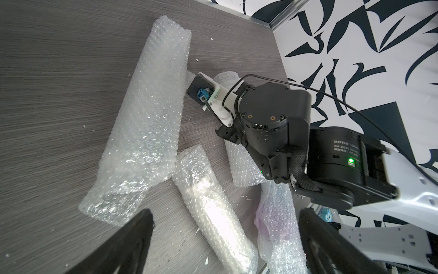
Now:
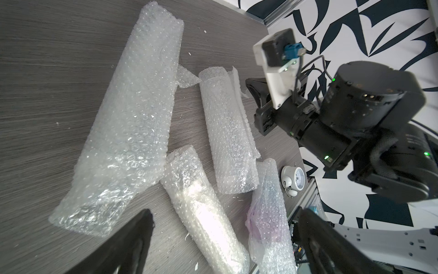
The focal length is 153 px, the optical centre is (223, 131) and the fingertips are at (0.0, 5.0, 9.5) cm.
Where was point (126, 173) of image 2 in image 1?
[142, 167]
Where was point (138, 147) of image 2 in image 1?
[152, 144]
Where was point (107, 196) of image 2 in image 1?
[126, 187]
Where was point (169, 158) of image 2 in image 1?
[179, 156]
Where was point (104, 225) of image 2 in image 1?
[123, 216]
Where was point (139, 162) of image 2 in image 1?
[153, 158]
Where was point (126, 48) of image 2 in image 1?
[140, 59]
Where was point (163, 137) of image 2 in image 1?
[173, 136]
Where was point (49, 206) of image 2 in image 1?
[78, 198]
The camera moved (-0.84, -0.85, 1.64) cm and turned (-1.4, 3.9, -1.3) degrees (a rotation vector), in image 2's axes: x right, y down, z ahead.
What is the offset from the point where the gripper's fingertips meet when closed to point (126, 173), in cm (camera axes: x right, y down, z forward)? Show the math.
In image 1: (142, 167)
Lens distortion: small
Without the rotation = (142, 167) rotated by (1.4, -3.9, 1.3) degrees = (128, 162)
Parallax in y = 162 - 173 = -11 px
Pixels from centre = 162 - 131 = 31 px
Depth = (focal length · move down - pixels from centre · move ahead) / parallax = (153 · (-0.85) - 31 · 1.64) / (-11) = (-130.05 - 50.84) / (-11) = -180.89 / (-11) = 16.4 cm
Right of the camera ≈ -10.4 cm
Down from the camera ≈ 4.3 cm
Offset = (right, down, depth) - fingertips = (-10.4, 4.3, 16.4) - (0.0, 5.0, 9.5) = (-10.4, -0.7, 6.9) cm
If I closed now, would that point be between the fingertips? no
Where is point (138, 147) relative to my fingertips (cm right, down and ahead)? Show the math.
In image 1: (152, 144)
Lens distortion: small
Without the rotation = (152, 144) rotated by (1.4, -3.9, 1.3) degrees = (139, 139)
Parallax in y = 139 - 147 = -8 px, too small to triangulate
Depth ≈ 18.2 cm
Right of the camera ≈ -10.1 cm
Down from the camera ≈ 1.7 cm
Offset = (right, down, depth) - fingertips = (-10.1, 1.7, 18.2) - (0.0, 5.0, 9.5) = (-10.1, -3.3, 8.7) cm
If I closed now, would that point be between the fingertips? no
